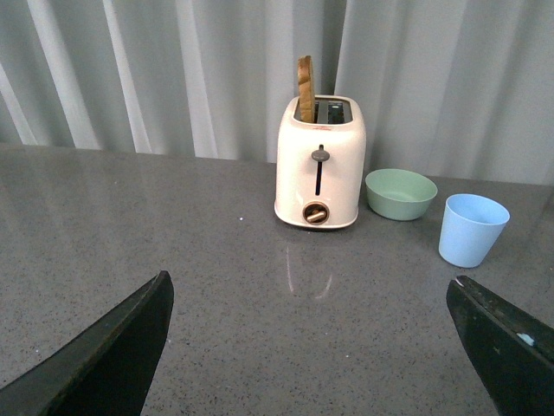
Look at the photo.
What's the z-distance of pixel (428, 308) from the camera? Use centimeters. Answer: 41.5 cm.
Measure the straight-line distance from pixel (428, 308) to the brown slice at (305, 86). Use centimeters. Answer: 34.4 cm.
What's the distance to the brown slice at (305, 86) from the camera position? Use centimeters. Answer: 50.5 cm.
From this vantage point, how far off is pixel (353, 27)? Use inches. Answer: 23.1 in.
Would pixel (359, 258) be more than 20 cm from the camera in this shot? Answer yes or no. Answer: Yes.
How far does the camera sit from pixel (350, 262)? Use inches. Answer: 19.2 in.
